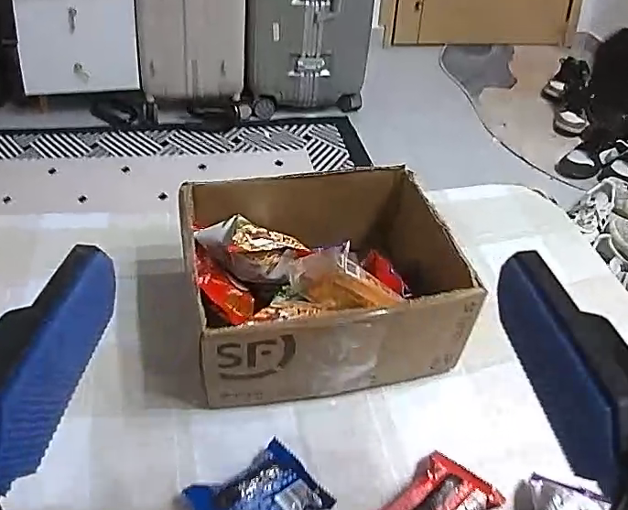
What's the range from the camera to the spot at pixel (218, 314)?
20.9 in.

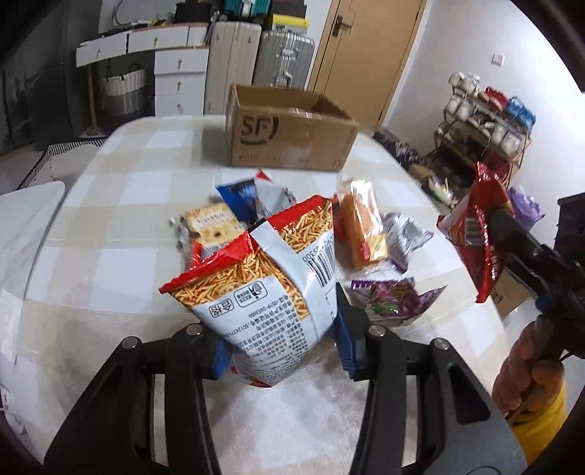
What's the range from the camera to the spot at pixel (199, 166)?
16.2 in.

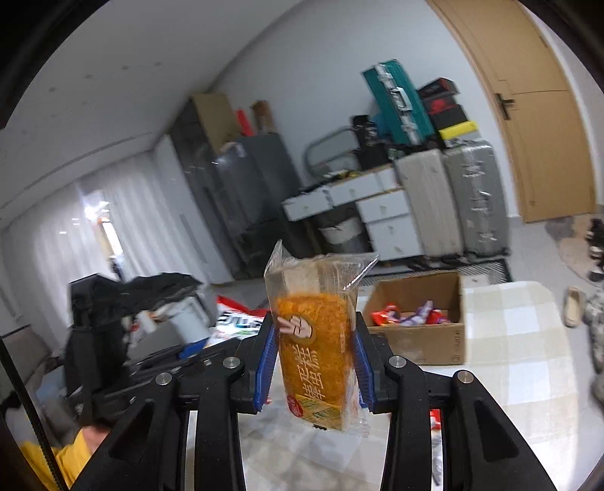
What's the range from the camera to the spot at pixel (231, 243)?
118.8 in.

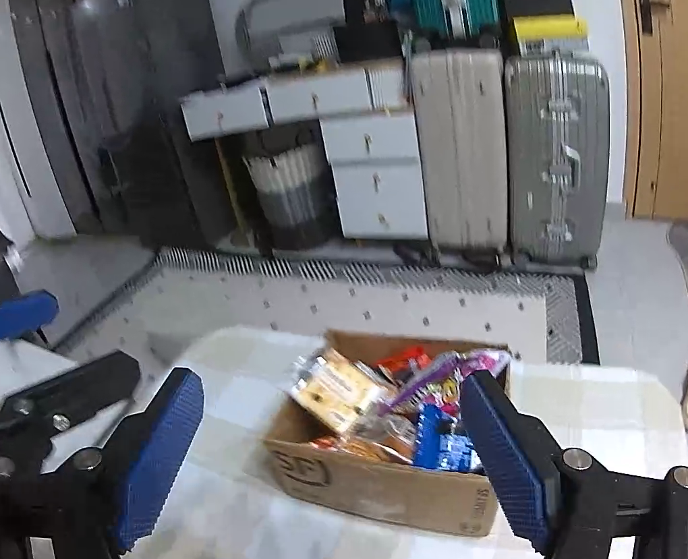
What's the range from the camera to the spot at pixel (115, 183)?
91.5 in.

